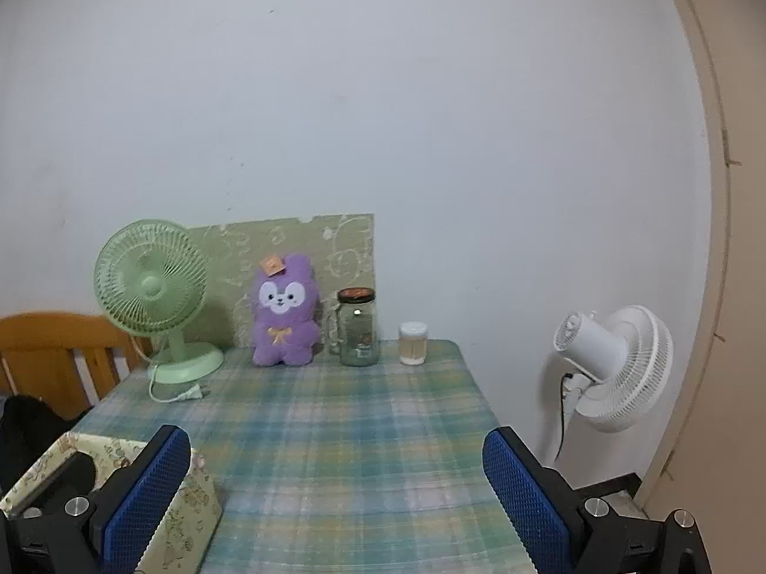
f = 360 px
For the purple plush toy at <287, 295>, the width is 0.121 meters.
The object referred to as the purple plush toy at <287, 295> is roughly 0.216 meters long.
The white fan at <623, 359> and the purple plush toy at <287, 295> sit about 0.707 meters from each other.
Out of the purple plush toy at <287, 295> and the green fan at <151, 274>, the one further from the camera is the purple plush toy.
The white fan at <623, 359> is at a depth of 0.566 meters.
